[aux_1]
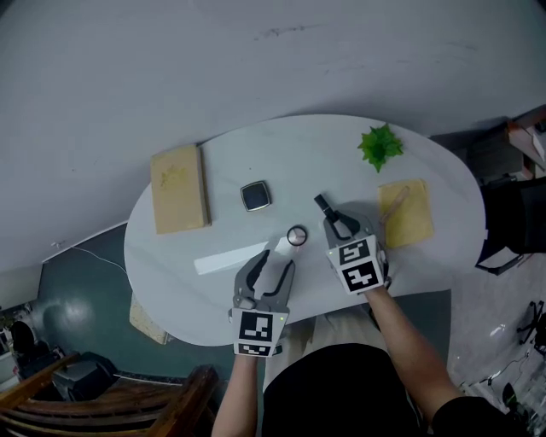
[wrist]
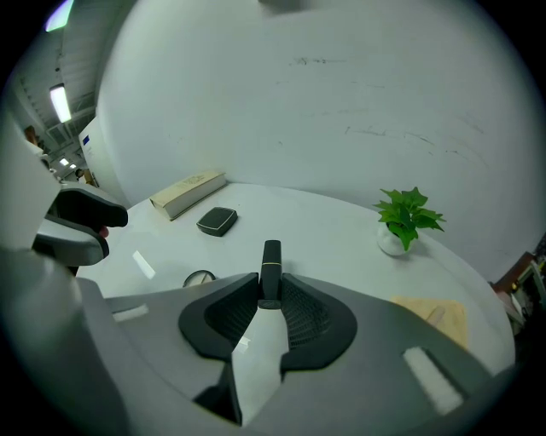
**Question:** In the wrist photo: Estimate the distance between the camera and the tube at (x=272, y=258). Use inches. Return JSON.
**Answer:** {"estimate_in": 4.8}

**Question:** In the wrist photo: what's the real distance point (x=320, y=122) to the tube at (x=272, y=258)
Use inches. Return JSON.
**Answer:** {"estimate_in": 11.6}

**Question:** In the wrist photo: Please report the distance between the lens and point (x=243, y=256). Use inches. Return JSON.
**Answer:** {"estimate_in": 7.7}

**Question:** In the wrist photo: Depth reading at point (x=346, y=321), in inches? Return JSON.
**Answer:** {"estimate_in": 1.8}

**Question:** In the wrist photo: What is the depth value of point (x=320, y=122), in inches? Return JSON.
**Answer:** {"estimate_in": 9.5}

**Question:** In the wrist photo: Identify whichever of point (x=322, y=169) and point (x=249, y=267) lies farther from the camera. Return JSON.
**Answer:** {"estimate": "point (x=322, y=169)"}

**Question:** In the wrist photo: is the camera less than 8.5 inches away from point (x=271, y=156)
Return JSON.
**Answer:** {"estimate": false}

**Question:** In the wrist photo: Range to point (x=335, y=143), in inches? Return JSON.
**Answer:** {"estimate_in": 10.0}

